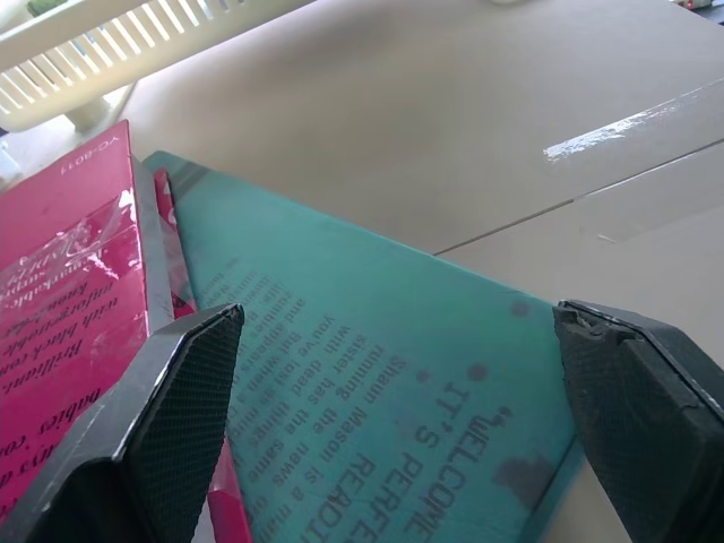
[request] Distance from the teal book at pixel (385, 408) to the spot at pixel (31, 445)? In cm, please. Return JSON.
[reply] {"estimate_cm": 8.6}
[request] Say how far the spot at pixel (208, 311) is from the spot at pixel (441, 491). In cm, please. Return JSON.
[reply] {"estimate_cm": 6.0}
[request] How much distance separates the camera from the teal book at pixel (385, 408)? In cm, please. Return JSON.
[reply] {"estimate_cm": 10.2}
